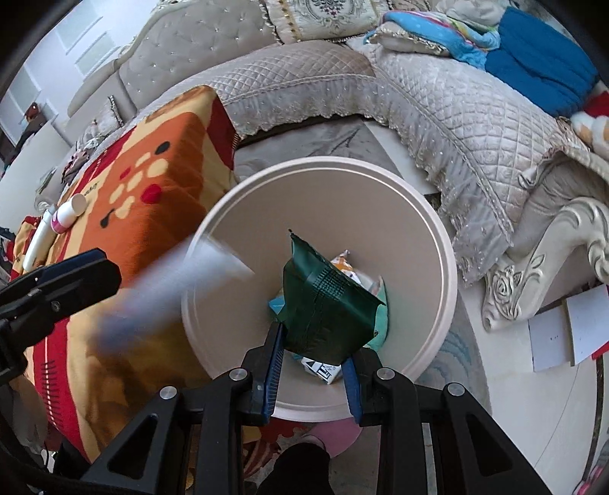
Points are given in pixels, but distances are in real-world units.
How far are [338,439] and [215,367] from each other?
1.354ft

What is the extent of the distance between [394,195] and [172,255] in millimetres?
241

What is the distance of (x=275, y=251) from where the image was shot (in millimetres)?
351

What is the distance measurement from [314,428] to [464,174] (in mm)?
653

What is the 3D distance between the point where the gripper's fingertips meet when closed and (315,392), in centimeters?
11.9

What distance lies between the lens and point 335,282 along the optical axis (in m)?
0.073

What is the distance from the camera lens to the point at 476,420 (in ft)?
0.153

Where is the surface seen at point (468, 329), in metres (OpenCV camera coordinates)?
(0.411, 0.150, 0.481)

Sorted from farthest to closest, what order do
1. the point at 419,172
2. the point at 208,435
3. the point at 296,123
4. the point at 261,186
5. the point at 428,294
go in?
the point at 296,123 → the point at 419,172 → the point at 261,186 → the point at 428,294 → the point at 208,435

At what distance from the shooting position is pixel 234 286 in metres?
0.300

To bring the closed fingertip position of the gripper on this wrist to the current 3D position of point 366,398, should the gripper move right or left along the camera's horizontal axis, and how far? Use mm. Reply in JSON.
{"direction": "right", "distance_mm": 19}

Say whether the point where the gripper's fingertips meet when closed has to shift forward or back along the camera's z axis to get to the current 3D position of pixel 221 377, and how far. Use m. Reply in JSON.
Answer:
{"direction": "back", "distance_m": 0.056}

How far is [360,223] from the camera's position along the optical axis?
31.1 centimetres

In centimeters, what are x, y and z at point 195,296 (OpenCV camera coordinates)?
(-11.4, 2.6, 22.1)

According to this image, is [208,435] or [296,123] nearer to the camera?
[208,435]

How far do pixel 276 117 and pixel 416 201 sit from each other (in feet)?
3.062

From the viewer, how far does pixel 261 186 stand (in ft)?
0.845

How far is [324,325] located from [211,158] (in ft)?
1.256

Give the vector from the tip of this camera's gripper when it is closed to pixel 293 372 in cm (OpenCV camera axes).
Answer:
(-1.8, 8.7, 13.9)

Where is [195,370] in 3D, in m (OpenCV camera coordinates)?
(-0.114, 0.103, 0.207)

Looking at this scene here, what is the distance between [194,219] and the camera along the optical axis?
10.11 inches

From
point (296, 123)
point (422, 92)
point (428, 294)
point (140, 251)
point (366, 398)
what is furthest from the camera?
point (296, 123)

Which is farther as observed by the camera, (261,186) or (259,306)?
(259,306)

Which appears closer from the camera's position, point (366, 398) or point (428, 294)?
point (366, 398)

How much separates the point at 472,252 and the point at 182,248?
539mm

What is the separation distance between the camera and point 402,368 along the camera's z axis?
0.167 metres

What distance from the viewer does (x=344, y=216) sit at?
311 millimetres
